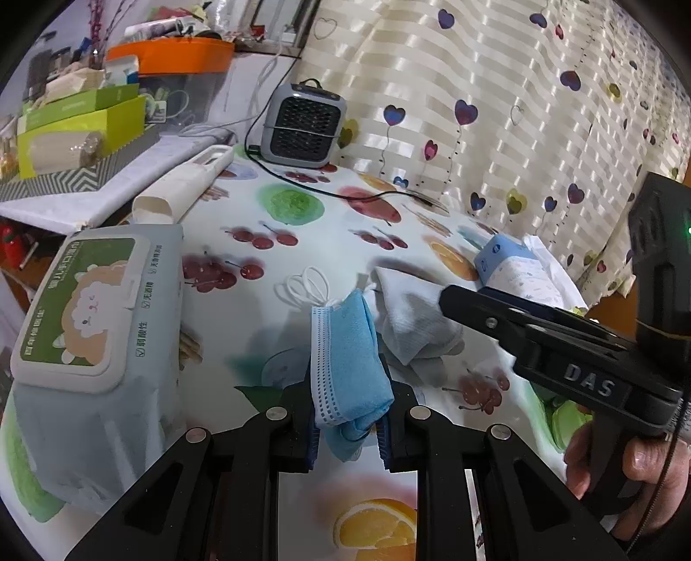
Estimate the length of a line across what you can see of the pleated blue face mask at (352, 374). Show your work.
True span ~ 2.6 cm
Endpoints: (311, 386), (382, 366)
Span in the image = sqrt((382 - 311)**2 + (386 - 366)**2) = 74 px
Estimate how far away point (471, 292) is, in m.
0.135
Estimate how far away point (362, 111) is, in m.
0.461
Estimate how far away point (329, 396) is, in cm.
8.2
